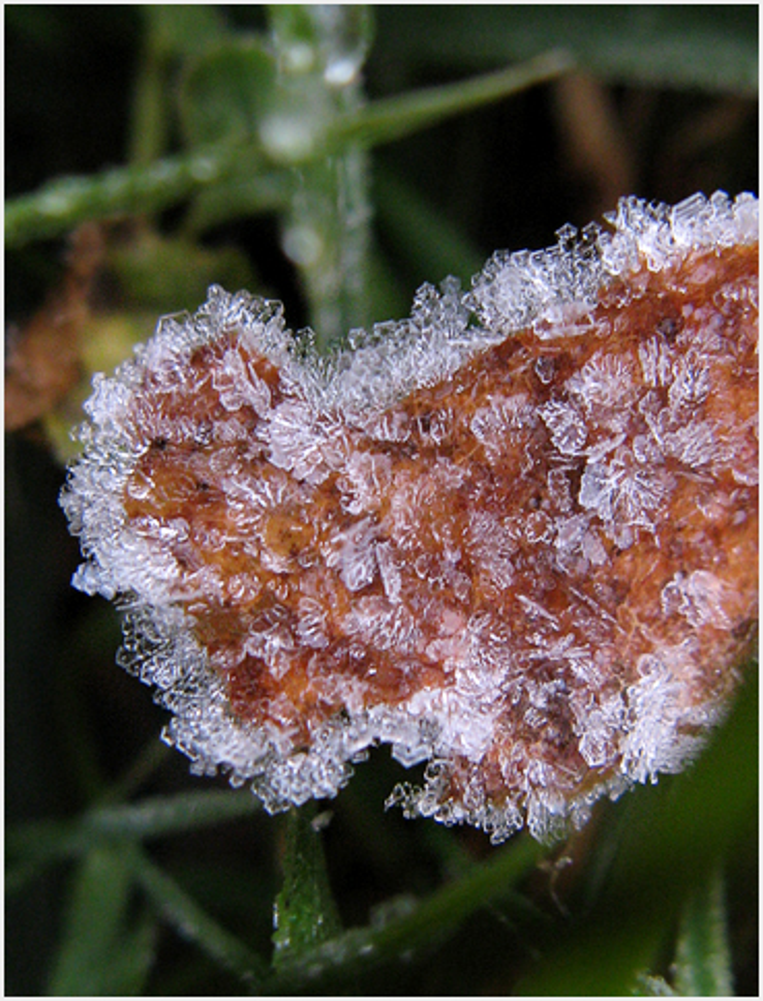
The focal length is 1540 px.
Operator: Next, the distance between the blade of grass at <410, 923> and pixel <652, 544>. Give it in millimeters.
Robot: 19
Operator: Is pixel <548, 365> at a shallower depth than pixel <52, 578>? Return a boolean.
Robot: True
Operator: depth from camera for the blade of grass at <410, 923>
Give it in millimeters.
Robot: 55
